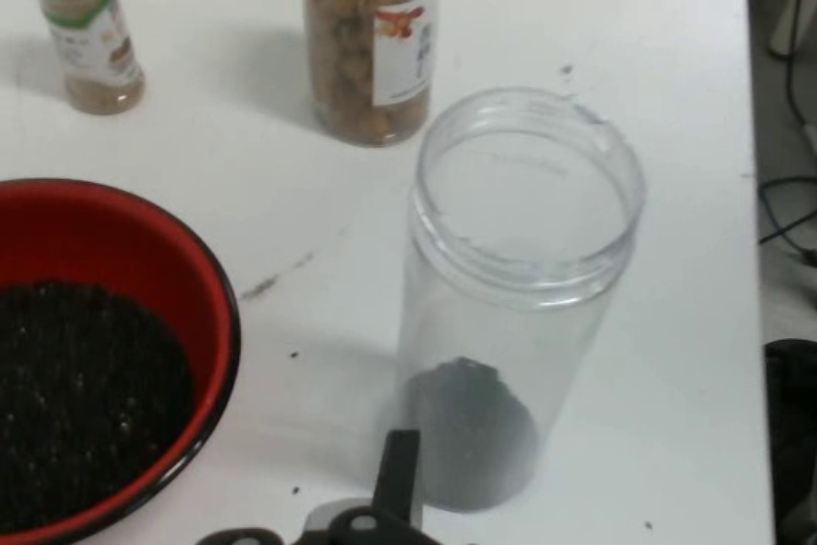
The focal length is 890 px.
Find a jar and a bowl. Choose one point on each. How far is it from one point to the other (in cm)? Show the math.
Jar: at (370, 45), depth: about 40.9 cm
Bowl: at (67, 229), depth: about 37.3 cm
Offset in the image plane: about 15.0 cm
Depth offset = 40.9 - 37.3 = 3.6 cm
Straight-line distance = sqrt(offset in the image plane^2 + depth offset^2) = sqrt(15.0^2 + 3.6^2) = 15.4 cm
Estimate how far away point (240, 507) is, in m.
0.366
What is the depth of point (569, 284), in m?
0.233
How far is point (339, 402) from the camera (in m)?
0.395
